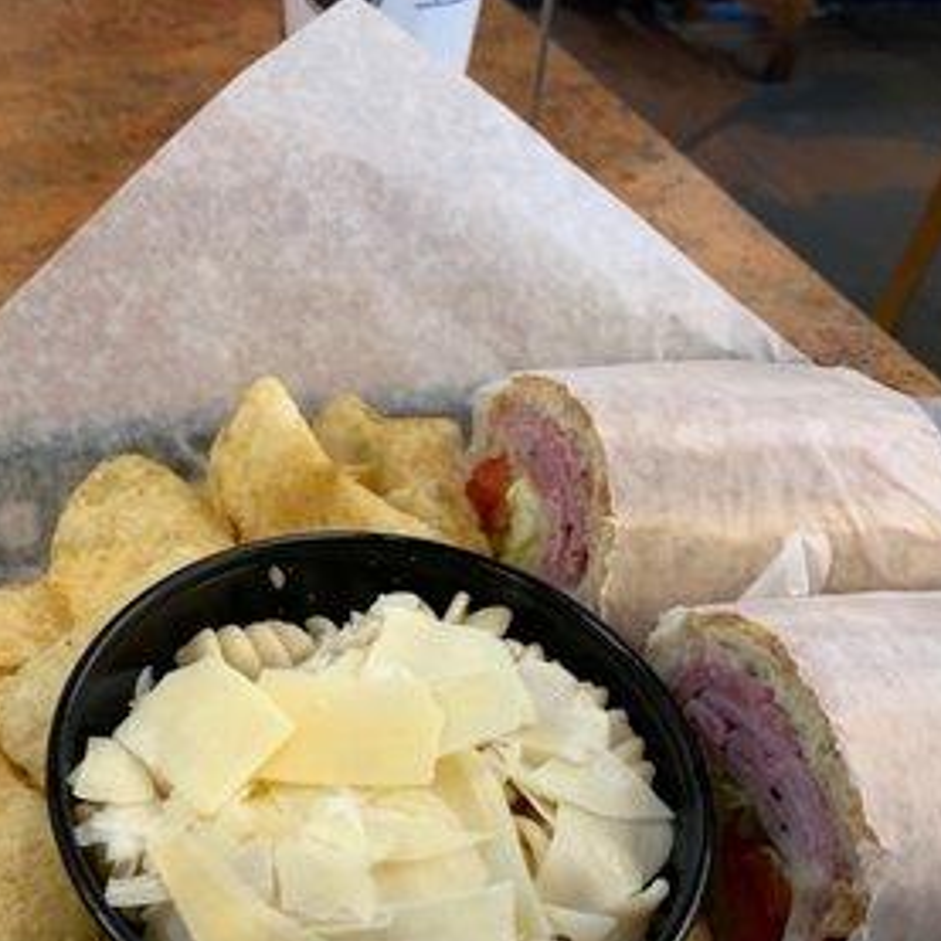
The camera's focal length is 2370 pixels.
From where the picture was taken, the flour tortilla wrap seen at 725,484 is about 41.2 centimetres away.
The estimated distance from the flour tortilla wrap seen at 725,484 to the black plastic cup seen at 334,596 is 7.2 centimetres.
